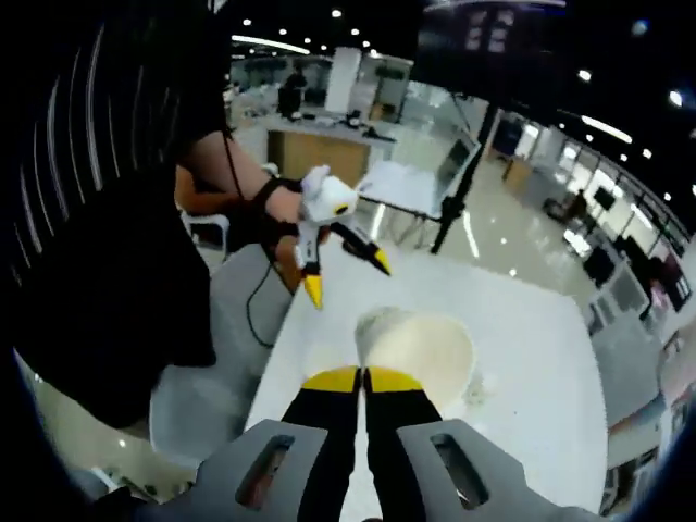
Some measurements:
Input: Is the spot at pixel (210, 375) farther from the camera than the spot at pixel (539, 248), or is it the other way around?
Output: spot at pixel (539, 248)
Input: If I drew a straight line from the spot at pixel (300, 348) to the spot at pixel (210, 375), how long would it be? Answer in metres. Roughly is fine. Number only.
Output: 0.20
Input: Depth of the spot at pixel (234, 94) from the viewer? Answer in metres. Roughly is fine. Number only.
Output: 3.97
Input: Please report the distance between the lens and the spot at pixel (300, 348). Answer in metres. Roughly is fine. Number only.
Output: 0.45
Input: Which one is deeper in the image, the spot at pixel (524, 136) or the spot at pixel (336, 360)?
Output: spot at pixel (524, 136)
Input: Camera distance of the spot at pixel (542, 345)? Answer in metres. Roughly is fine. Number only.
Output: 0.55
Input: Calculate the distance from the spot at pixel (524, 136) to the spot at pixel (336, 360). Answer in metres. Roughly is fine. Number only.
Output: 5.69
